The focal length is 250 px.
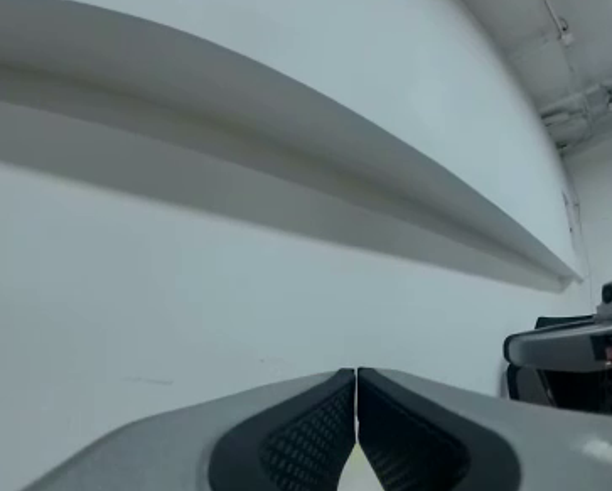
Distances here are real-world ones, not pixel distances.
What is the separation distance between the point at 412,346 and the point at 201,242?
500 millimetres

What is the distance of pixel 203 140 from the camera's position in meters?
0.40

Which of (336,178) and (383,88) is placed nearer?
(383,88)

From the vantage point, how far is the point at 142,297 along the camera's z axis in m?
0.33

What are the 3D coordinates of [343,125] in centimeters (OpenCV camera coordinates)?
(5.4, -19.2, 38.0)

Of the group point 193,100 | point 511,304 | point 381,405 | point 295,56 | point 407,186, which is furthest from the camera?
point 511,304

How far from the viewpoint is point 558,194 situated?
4.376 ft

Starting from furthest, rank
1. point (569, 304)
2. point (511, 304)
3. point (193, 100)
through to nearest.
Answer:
point (569, 304)
point (511, 304)
point (193, 100)

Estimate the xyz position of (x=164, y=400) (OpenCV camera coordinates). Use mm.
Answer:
(-209, 216, 320)

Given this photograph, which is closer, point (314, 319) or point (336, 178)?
point (314, 319)

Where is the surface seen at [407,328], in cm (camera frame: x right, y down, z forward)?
(23.1, 19.7, 54.6)

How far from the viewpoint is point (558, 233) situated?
106.2 centimetres

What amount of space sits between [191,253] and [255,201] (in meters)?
0.13

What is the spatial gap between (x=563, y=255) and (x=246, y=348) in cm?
178.2

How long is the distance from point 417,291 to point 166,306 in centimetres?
52.8

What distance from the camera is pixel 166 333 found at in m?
0.34

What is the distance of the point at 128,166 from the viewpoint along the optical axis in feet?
1.14

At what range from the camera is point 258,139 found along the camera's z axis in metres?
0.45

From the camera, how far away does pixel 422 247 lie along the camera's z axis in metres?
0.62

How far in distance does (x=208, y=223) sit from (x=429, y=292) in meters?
0.54

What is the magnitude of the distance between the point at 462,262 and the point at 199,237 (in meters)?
0.73

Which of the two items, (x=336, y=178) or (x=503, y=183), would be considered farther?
(x=503, y=183)

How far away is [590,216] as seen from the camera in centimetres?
171.1
